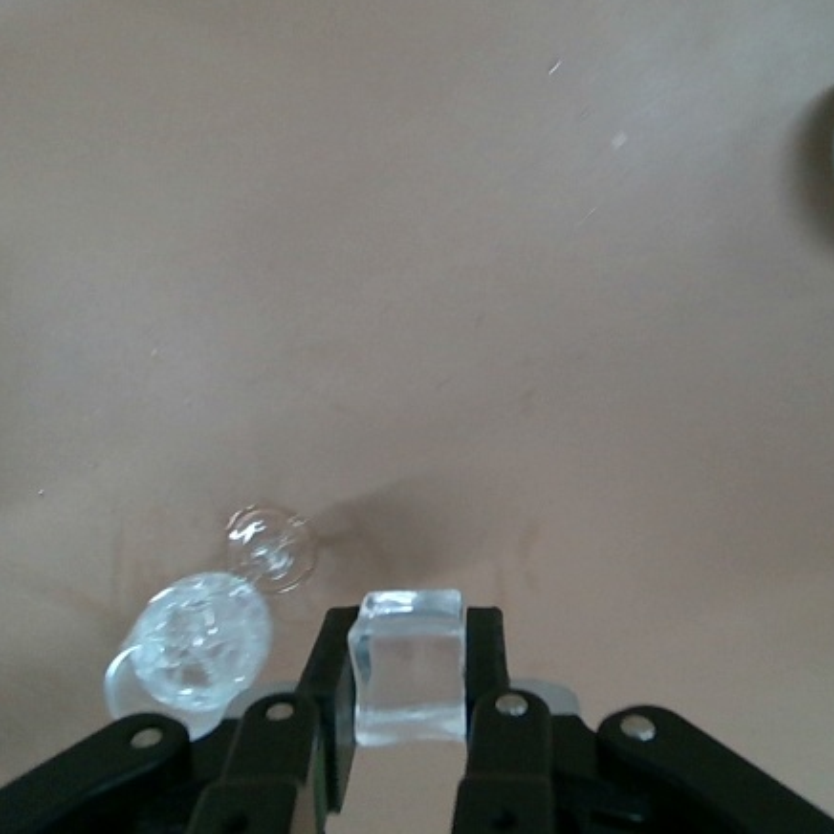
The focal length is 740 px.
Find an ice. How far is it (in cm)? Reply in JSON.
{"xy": [408, 634], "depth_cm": 14.5}
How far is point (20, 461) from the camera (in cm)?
58.2
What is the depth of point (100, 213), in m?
0.55
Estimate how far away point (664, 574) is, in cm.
57.3
